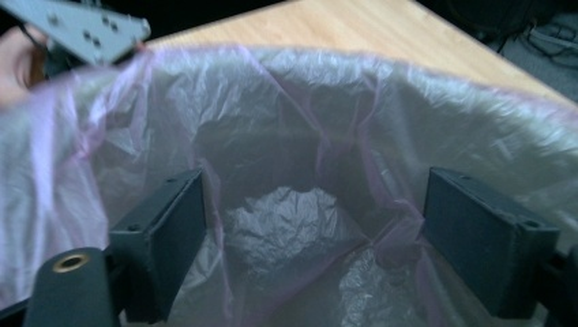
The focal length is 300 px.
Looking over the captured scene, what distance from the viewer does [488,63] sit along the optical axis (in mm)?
402

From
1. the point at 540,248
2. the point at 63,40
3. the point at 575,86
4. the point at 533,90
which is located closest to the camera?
the point at 540,248

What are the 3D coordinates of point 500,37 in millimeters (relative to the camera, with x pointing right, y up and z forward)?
(1045, 620, 1445)

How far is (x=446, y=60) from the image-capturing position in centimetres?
40.6

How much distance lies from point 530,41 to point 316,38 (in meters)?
1.639

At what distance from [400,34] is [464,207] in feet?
1.428

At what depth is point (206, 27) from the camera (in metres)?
0.465

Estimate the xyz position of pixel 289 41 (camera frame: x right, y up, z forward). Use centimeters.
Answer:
(0.2, 18.0, 43.6)

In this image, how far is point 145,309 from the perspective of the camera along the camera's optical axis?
6.6cm

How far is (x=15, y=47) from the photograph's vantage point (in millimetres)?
231

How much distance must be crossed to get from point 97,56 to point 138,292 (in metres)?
0.214

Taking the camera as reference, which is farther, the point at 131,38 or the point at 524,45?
the point at 524,45

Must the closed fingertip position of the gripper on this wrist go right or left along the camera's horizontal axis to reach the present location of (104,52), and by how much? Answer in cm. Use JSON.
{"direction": "left", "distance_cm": 14.7}

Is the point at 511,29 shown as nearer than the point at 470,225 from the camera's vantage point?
No

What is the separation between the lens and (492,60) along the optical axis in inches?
15.98

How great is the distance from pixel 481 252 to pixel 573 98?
67.00 inches

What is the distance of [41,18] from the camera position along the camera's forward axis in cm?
20.1

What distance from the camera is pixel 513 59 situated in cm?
141.8

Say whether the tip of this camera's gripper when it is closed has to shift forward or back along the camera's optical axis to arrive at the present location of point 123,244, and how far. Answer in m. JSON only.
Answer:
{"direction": "back", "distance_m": 0.049}

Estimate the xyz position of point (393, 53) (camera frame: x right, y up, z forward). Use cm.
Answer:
(14.8, 15.5, 41.7)

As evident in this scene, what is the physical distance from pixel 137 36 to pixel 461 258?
0.266 metres

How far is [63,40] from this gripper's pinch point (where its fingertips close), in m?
0.213

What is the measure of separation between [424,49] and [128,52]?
379 mm

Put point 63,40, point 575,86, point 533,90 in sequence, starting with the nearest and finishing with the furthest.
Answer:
point 63,40 → point 533,90 → point 575,86

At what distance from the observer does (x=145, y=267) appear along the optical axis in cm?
6.4

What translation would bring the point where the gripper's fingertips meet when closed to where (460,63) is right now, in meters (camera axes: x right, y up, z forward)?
(0.226, 0.144, 0.291)

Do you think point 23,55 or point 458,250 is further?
point 23,55
